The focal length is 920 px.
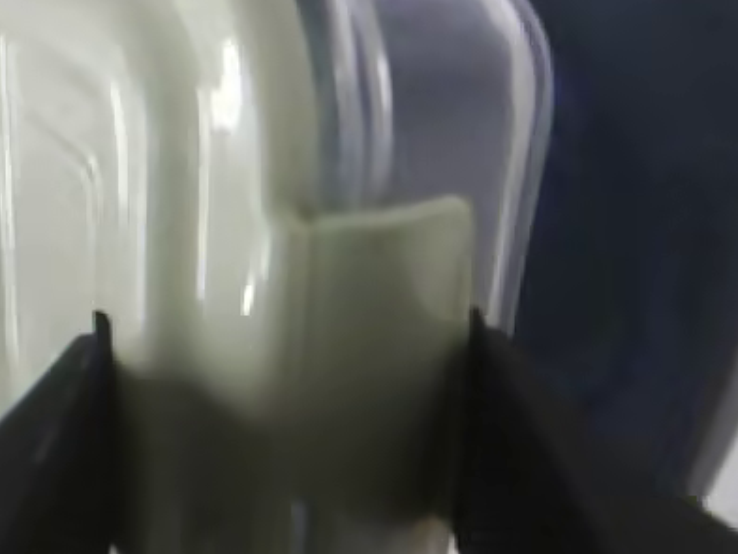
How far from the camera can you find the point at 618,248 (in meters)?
0.301

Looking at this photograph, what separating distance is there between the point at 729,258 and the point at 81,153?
10.20 inches

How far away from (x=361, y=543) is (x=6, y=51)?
82 millimetres

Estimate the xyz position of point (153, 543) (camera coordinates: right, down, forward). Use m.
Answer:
(-0.025, 0.031, 0.109)

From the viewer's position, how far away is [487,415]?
3.96 inches

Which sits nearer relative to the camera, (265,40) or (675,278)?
(265,40)

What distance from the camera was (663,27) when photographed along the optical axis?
284 millimetres

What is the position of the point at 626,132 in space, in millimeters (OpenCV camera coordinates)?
(78, -44, 287)

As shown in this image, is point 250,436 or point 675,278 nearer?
point 250,436

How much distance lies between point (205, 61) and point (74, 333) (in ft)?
0.183

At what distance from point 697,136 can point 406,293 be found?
23.3 cm

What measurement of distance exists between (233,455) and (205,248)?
2.2 cm

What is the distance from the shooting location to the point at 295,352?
9.0cm

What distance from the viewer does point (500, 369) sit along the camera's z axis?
0.104 m

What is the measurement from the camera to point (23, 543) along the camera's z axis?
74 millimetres

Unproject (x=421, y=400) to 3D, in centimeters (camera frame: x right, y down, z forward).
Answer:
(0.6, 1.3, 10.1)

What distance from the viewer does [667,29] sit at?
0.285 metres

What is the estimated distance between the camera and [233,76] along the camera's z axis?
8.6cm

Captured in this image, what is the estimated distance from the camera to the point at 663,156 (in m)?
0.295

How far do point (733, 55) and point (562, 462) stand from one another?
0.251 metres

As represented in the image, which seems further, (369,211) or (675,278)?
(675,278)
